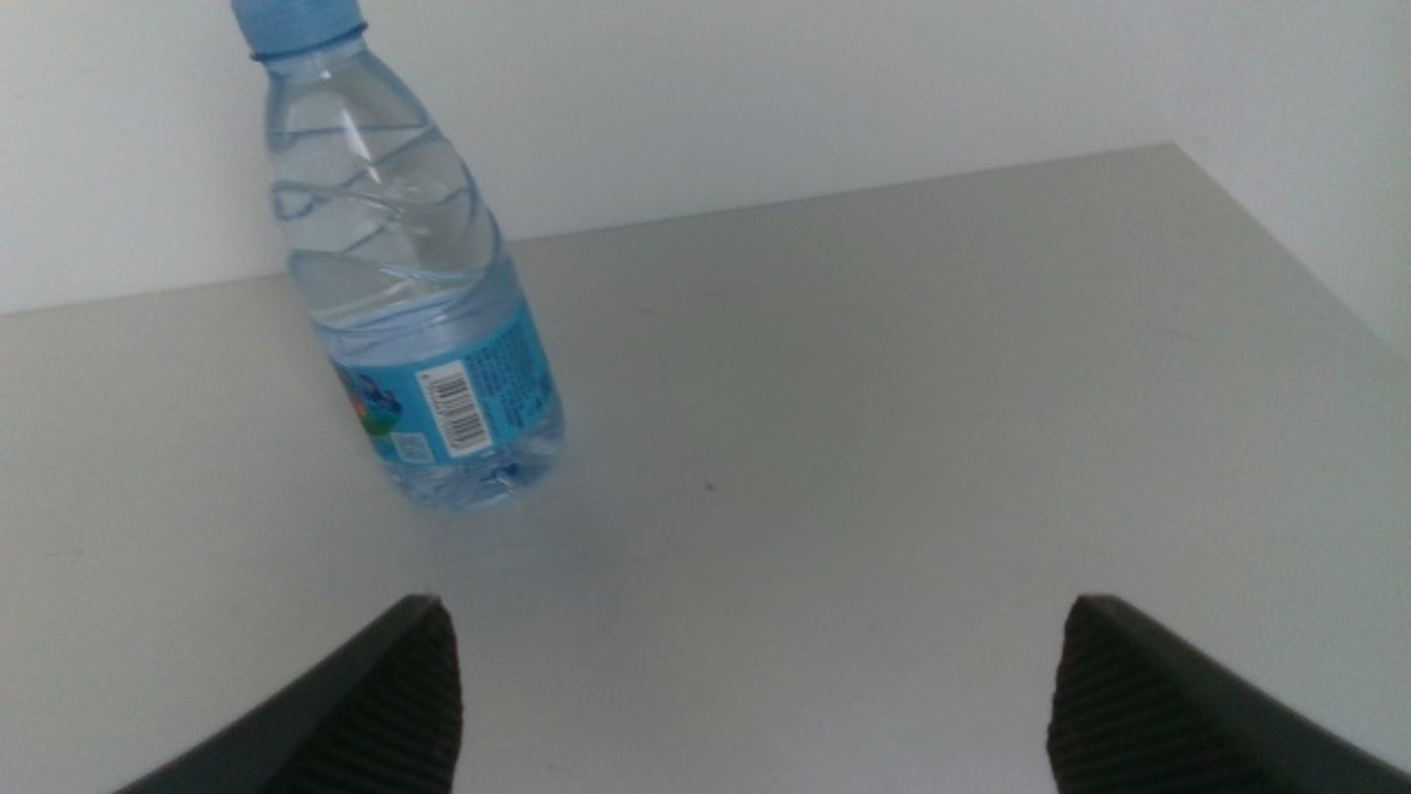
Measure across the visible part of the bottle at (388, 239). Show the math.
Actual span ≈ 6.4 cm
Opposite edges: (294, 281), (482, 199)
Apparent span = sqrt((482 - 294)^2 + (281 - 199)^2) = 205 px
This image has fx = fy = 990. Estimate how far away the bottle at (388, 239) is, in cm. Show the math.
Distance = focal length * actual span / apparent span = 990 * 6.4 / 205 = 30.9 cm
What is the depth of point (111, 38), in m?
0.474
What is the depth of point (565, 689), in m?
0.269
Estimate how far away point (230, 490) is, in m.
0.384
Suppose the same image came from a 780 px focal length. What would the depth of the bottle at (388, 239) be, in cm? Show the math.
Distance = focal length * actual span / apparent span = 780 * 6.4 / 205 = 24.4 cm
